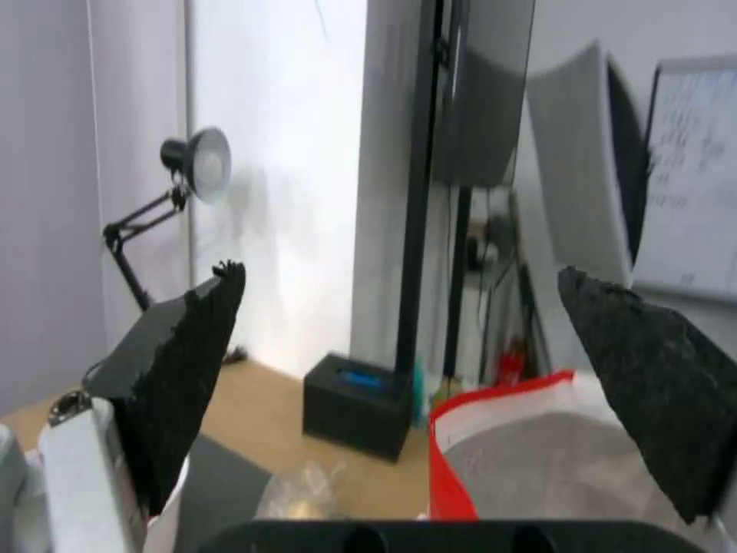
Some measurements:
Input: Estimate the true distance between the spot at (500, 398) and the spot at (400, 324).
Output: 64.2 cm
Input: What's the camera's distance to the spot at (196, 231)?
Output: 108.8 cm
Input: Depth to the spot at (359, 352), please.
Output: 93.0 cm
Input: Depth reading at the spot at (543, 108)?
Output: 166.6 cm
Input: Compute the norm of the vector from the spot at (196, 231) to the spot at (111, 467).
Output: 113.5 cm
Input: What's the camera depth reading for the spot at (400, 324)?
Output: 94.2 cm
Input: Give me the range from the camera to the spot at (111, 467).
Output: 6.1 cm
